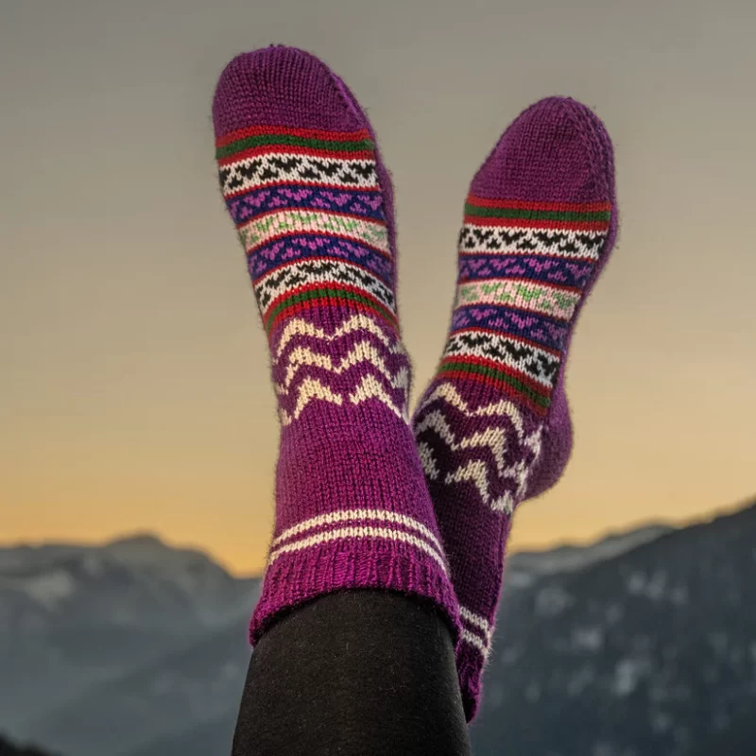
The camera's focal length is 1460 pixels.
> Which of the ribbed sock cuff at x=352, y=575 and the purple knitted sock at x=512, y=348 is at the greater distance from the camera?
The purple knitted sock
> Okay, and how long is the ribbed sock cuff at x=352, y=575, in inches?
3.7 in
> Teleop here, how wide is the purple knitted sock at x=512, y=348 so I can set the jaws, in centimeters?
8.0 cm
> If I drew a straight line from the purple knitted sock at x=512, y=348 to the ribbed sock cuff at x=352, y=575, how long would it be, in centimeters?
30.1 cm
